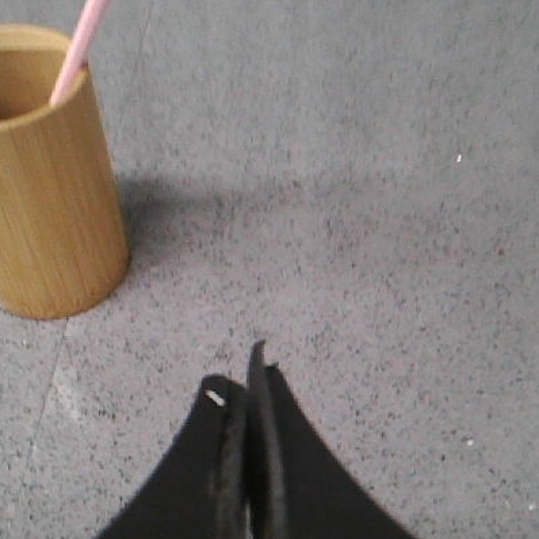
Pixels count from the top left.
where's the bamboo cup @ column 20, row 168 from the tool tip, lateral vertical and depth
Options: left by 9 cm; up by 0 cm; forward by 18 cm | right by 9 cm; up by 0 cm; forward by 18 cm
left by 9 cm; up by 0 cm; forward by 18 cm
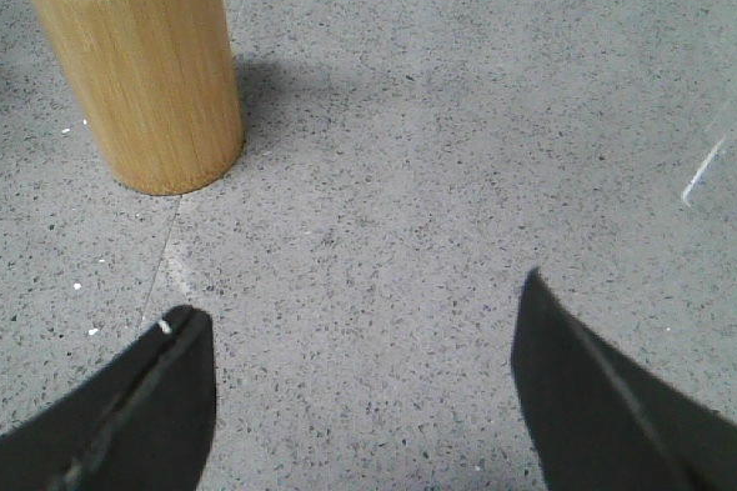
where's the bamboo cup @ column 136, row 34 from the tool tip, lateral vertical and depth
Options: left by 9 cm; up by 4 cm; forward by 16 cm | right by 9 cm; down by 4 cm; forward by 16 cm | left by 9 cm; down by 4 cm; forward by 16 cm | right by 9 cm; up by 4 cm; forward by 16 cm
left by 9 cm; up by 4 cm; forward by 16 cm
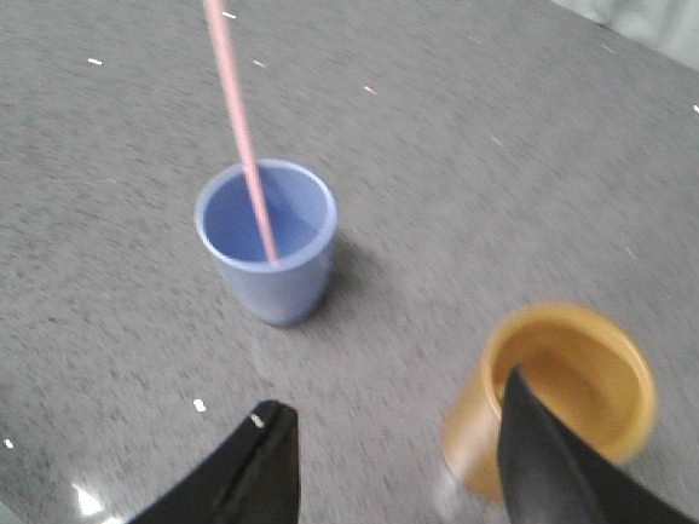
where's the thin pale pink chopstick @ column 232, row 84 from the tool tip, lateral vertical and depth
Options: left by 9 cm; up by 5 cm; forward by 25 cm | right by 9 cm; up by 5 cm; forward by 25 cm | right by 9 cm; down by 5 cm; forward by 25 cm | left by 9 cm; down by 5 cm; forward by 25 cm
left by 9 cm; up by 5 cm; forward by 25 cm
